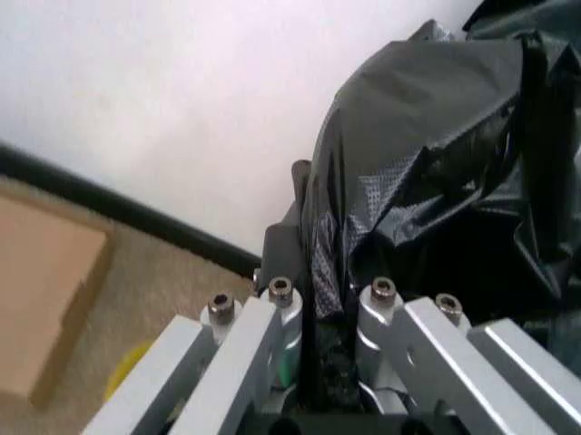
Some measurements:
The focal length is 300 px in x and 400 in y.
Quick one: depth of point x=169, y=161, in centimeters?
43.8
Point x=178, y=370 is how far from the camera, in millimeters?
71
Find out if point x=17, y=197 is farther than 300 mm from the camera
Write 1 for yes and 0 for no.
1
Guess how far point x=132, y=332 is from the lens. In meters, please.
0.443
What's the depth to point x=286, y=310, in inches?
3.6
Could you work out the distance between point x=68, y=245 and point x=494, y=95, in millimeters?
505
